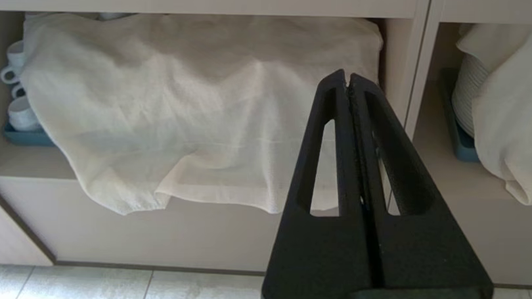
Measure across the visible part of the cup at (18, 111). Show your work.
Physical size ≈ 6.9 cm
Edges: (13, 100), (28, 130)
Size in pixels = √((28 - 13)² + (130 - 100)²) = 34 px
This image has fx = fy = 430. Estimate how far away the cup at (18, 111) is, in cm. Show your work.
Distance from the camera = focal length × physical size / size in pixels = 430 × 6.9 / 34 = 87.3 cm
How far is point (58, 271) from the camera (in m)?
1.119
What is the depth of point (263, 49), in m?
0.786
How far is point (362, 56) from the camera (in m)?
0.815
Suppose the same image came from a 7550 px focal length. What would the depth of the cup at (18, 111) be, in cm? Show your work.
Distance from the camera = focal length × physical size / size in pixels = 7550 × 6.9 / 34 = 1532.2 cm
